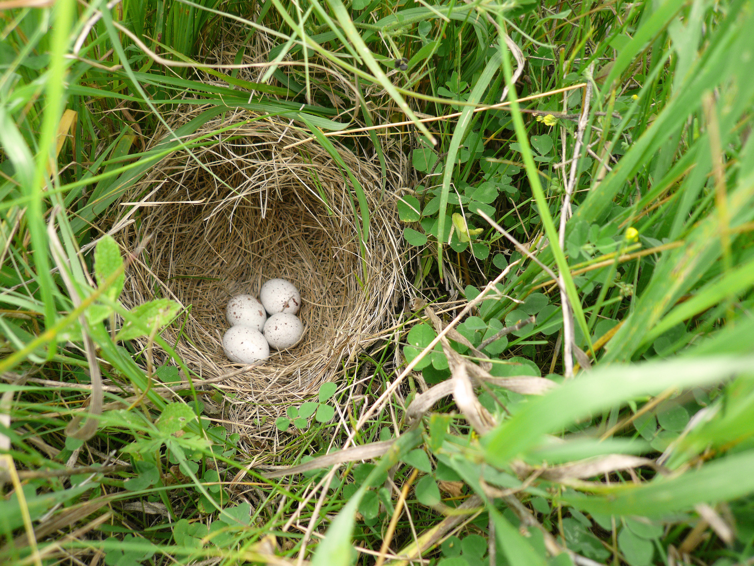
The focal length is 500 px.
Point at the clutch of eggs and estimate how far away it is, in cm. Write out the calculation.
Pixel: (258, 323)
Opposite edges: (227, 356), (297, 289)
Apparent span = sqrt((297 - 227)**2 + (356 - 289)**2) = 97 px
Physical span ~ 4.1 cm
Distance = focal length * physical span / apparent span = 500 * 4.1 / 97 = 21.1 cm
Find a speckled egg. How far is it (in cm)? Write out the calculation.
Pixel: (245, 345)
Opposite edges: (222, 337), (269, 352)
Apparent span = sqrt((269 - 222)**2 + (352 - 337)**2) = 49 px
Physical span ~ 1.9 cm
Distance = focal length * physical span / apparent span = 500 * 1.9 / 49 = 19.4 cm
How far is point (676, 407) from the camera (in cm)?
10.7
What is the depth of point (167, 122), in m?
0.149
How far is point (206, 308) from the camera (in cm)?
20.9
